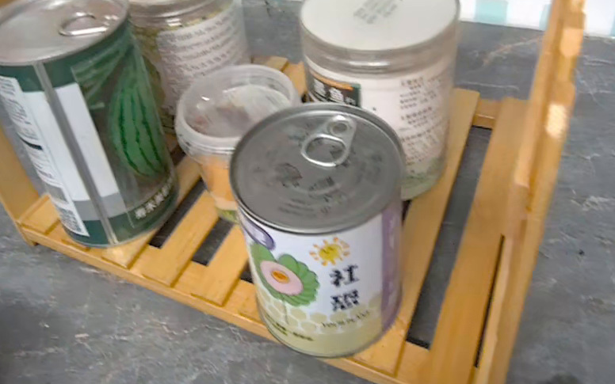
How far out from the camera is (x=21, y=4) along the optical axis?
27.5 cm

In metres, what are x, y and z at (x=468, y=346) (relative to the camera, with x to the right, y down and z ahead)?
(0.074, 0.065, 0.260)

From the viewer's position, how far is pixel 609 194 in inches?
13.34

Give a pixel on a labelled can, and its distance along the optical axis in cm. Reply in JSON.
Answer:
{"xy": [318, 230], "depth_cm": 20.4}

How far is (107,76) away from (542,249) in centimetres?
25.5

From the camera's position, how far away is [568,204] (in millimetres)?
337

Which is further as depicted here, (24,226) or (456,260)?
(24,226)

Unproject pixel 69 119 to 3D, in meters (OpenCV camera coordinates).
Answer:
(-0.117, -0.034, 0.254)

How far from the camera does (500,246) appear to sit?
0.298 m

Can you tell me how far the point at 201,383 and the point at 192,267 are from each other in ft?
0.190

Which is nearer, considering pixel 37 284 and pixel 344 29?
pixel 344 29

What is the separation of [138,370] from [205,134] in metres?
0.121

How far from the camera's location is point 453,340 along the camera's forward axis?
263mm

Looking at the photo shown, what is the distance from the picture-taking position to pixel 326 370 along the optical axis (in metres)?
0.282

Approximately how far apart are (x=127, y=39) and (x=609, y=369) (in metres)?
0.278

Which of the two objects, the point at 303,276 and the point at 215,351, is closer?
the point at 303,276

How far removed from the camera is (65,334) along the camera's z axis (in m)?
0.307

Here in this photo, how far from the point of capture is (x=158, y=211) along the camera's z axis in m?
0.321
